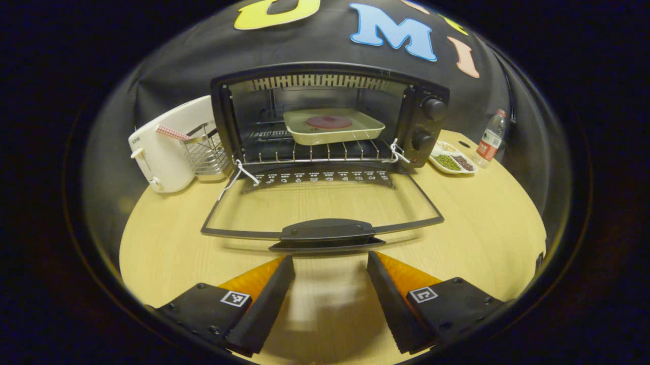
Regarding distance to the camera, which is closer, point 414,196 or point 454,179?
point 414,196

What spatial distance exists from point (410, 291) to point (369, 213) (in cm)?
15.3

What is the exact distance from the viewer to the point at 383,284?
9.2 cm

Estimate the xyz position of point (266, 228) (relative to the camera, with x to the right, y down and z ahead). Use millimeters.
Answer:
(-75, 63, 195)

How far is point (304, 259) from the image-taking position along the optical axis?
0.164 meters

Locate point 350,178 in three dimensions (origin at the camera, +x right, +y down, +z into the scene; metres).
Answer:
(0.042, -0.013, 0.266)

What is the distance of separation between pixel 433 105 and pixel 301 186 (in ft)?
0.835

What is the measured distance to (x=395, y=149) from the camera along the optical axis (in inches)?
9.90

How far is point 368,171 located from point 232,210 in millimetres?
233

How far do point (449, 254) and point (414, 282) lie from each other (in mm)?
136

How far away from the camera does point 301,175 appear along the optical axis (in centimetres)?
26.7

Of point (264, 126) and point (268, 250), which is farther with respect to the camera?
point (264, 126)

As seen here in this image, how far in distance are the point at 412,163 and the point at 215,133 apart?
13.62 inches

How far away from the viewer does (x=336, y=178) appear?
0.263 metres

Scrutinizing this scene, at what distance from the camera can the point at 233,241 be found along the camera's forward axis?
0.174 meters

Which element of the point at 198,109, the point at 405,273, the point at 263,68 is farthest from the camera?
the point at 198,109

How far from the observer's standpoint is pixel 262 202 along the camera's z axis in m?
0.230

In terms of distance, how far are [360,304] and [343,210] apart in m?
0.143

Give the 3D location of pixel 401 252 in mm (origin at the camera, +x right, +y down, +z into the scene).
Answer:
(94, 93, 168)

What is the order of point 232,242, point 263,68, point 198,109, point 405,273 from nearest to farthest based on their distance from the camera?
point 405,273
point 263,68
point 232,242
point 198,109

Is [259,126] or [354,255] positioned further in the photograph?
[259,126]

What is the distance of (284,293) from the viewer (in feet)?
0.337

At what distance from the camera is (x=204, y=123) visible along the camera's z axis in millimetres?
256
